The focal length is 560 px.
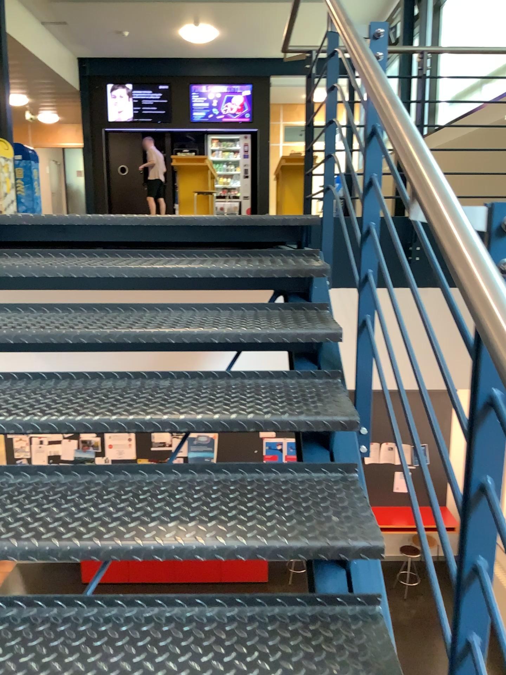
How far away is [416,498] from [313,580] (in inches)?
12.5

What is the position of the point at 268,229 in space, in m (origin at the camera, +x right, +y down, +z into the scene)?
(0.07, -0.41, 2.32)

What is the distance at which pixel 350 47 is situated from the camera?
1228 mm

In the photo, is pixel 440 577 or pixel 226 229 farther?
pixel 226 229

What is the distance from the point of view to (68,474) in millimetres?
1465

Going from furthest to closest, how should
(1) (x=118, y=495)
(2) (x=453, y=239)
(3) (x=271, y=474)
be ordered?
(3) (x=271, y=474), (1) (x=118, y=495), (2) (x=453, y=239)

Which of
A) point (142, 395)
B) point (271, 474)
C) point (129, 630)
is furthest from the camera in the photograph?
point (142, 395)

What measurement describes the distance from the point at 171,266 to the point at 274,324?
1.90 feet

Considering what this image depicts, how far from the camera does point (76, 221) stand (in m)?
2.27

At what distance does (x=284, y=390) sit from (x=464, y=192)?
2374 millimetres

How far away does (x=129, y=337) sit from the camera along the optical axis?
5.77 feet

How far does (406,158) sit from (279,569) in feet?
3.18

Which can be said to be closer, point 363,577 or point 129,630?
point 129,630

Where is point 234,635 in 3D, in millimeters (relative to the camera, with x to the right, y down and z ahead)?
(-35, 619, 1141)

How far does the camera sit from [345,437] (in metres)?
1.54

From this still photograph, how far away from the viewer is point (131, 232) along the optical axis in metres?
2.30

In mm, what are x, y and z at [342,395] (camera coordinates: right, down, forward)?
(260, 188, 1615)

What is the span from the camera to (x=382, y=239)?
1565mm

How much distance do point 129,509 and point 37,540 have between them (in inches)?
8.2

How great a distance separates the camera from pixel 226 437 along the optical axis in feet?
6.07

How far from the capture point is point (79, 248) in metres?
2.25

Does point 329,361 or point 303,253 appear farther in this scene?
point 303,253

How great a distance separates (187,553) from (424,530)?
19.3 inches
